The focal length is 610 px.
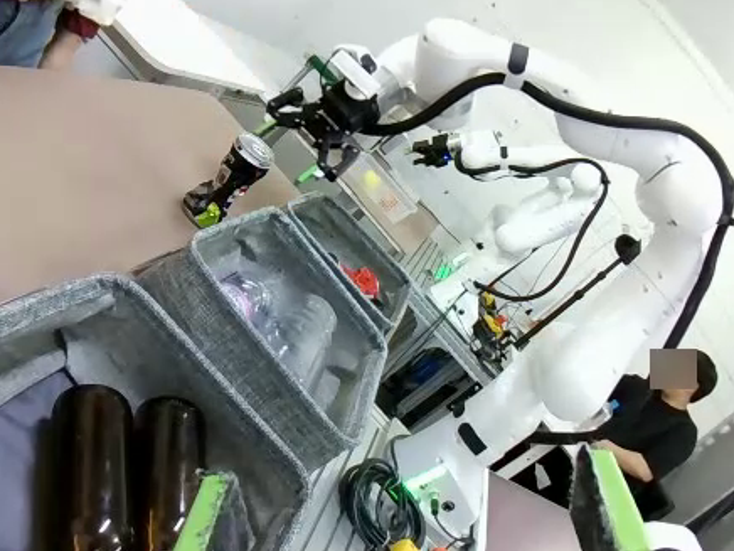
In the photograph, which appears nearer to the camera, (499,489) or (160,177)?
(160,177)

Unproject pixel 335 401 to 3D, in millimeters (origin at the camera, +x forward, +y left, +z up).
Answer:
(643, 32, -135)

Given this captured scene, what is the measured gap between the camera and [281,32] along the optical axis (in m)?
2.668

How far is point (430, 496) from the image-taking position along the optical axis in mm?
957

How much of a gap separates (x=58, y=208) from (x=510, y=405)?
710 millimetres

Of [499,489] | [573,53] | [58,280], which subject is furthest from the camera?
[573,53]

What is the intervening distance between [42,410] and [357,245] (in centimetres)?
72.5

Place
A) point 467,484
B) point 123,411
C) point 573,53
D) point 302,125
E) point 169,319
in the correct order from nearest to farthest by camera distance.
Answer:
1. point 123,411
2. point 169,319
3. point 302,125
4. point 467,484
5. point 573,53

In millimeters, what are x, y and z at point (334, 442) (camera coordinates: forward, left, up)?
(462, 24, -129)

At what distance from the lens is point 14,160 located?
53.0cm

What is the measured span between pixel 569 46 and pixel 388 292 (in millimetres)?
1977

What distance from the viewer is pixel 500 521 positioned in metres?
1.098

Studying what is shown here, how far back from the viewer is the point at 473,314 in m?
2.065

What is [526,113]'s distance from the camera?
2.654 metres

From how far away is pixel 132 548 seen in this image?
322mm

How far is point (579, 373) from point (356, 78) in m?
0.516

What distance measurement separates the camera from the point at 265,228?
71.9 cm

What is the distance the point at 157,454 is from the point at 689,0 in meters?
2.856

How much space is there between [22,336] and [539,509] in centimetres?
116.4

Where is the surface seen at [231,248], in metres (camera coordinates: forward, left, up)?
(0.689, 0.155, 0.032)

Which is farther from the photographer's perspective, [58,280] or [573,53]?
[573,53]

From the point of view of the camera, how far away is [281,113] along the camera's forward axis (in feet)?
2.824
